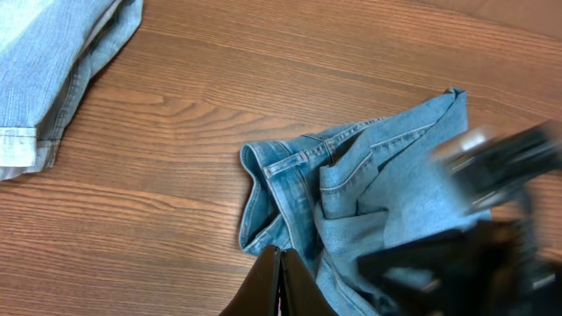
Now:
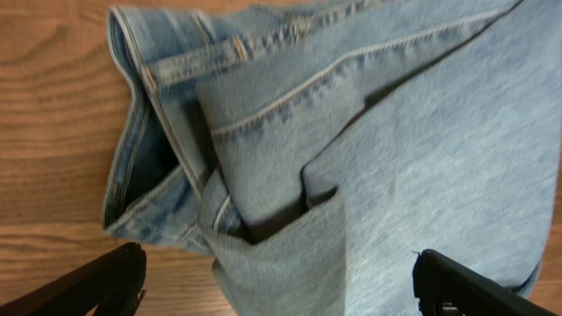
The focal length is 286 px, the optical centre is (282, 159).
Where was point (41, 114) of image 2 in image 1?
[174, 140]
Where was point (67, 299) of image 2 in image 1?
on the gripper
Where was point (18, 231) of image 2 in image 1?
[148, 196]
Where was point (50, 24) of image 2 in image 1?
[189, 101]
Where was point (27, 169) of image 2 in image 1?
[161, 166]
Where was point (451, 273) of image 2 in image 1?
on the gripper
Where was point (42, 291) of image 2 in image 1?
on the gripper
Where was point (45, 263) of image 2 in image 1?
[155, 216]
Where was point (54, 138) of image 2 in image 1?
[177, 152]
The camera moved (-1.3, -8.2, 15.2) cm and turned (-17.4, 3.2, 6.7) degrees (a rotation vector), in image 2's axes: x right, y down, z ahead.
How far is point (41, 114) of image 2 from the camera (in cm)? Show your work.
Same point in image 1: (174, 140)
Lens distortion: small
Without the rotation = (174, 140) rotated by (17.4, -3.2, -6.7) degrees = (141, 62)
Shift in x = 141 - 41 = 100 px
Pixels from centre = 141 - 282 = -141 px
Depth = (focal length * move right - pixels from centre * move ahead) / shift = (286 * (-1.3) - (-141) * 15.2) / 100 = (-371.8 - (-2143.2)) / 100 = 1771.4 / 100 = 17.7 cm
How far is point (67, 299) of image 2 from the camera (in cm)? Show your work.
Same point in image 1: it moves with the camera, so can't triangulate
Depth by eye ~ 6.2 cm
